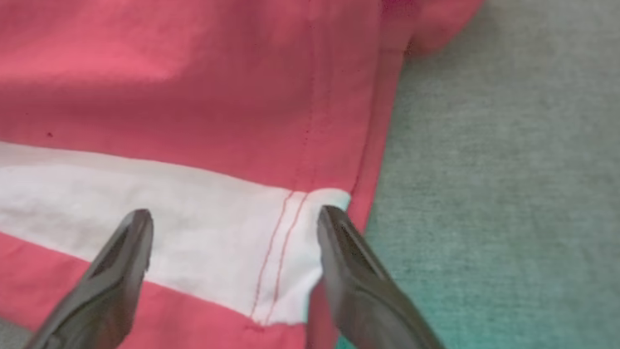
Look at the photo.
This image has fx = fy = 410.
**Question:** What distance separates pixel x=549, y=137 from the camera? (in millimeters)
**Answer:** 131

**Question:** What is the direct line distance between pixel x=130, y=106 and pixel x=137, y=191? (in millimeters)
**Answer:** 29

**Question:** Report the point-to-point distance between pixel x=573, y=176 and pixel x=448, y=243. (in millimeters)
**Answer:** 39

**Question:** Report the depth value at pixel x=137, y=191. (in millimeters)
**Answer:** 128

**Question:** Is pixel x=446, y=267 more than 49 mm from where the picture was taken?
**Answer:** yes

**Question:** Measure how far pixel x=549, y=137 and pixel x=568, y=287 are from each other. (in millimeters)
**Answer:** 45

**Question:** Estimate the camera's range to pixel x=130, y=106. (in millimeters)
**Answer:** 129

